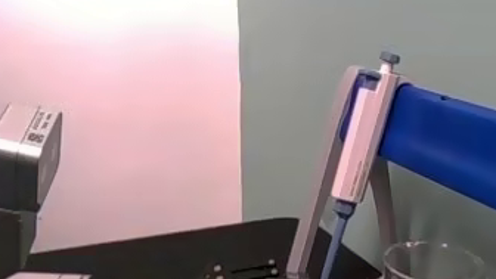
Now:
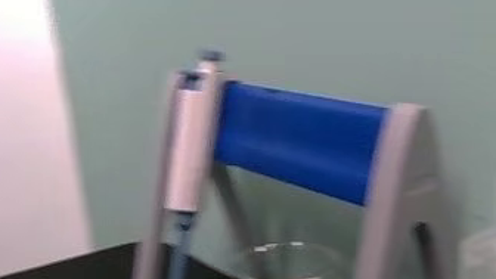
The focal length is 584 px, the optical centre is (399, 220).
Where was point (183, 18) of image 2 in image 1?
[360, 16]
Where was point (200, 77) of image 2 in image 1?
[376, 77]
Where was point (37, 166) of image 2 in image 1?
[209, 137]
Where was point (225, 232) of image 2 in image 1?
[374, 224]
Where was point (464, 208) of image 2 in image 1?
out of view
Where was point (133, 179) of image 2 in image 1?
[291, 159]
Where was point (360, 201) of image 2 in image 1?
out of view
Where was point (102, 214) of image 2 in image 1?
[257, 188]
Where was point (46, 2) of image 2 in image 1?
out of view
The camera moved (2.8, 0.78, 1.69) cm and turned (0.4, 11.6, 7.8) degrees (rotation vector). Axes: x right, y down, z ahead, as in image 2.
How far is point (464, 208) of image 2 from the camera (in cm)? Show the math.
Same point in image 1: out of view, so can't triangulate
Depth ≈ 48.2 cm
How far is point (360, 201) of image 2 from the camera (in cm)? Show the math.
Same point in image 1: out of view, so can't triangulate
Depth ≈ 40.3 cm
